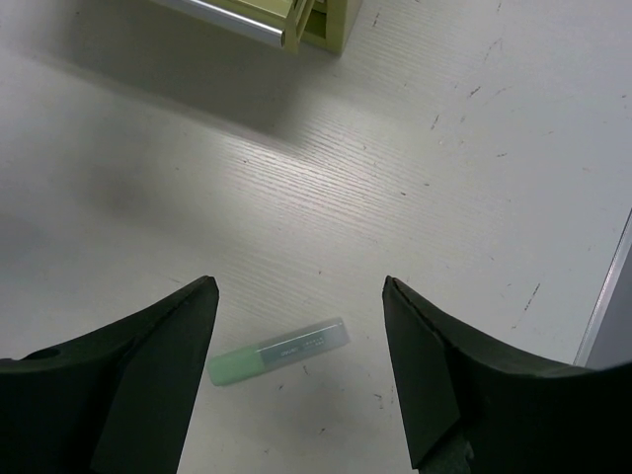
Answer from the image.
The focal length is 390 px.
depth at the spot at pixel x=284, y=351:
0.320 m.
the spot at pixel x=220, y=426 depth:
0.330 m.
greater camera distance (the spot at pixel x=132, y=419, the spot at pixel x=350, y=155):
The spot at pixel x=350, y=155.
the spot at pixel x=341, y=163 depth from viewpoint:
0.335 m.
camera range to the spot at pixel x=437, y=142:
0.335 m.
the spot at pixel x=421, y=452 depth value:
0.101 m.
